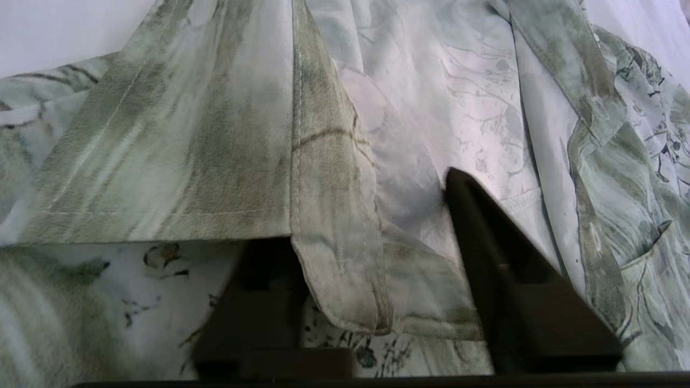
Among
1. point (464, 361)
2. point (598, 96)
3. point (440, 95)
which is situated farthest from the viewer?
point (598, 96)

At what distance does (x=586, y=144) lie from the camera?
0.221 meters

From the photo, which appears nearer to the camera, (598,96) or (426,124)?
(426,124)

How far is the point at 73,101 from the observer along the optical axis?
10.7 centimetres

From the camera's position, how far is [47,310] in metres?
0.093

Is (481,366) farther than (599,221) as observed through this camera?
No

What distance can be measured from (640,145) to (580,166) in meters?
0.080

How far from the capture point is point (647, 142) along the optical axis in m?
0.255

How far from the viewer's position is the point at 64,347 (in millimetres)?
92

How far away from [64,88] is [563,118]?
24.7 cm

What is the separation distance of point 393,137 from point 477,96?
0.076m

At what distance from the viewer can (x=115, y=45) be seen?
0.115 m

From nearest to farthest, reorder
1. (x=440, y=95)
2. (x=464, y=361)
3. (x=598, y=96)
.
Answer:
1. (x=464, y=361)
2. (x=440, y=95)
3. (x=598, y=96)

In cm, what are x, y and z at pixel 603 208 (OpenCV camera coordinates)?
(15.7, 0.4, 21.2)

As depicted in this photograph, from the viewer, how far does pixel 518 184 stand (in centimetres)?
18.9

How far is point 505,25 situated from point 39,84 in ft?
0.766

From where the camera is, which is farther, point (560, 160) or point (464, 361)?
point (560, 160)

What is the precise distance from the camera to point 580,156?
0.215 meters

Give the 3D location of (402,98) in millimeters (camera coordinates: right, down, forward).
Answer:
(27, -48, 164)

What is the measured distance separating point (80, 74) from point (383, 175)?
108 millimetres

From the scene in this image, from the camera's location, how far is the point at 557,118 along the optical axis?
0.696 feet

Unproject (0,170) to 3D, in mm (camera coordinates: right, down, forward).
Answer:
(-97, -9, 97)

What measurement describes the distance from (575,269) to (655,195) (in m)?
0.116
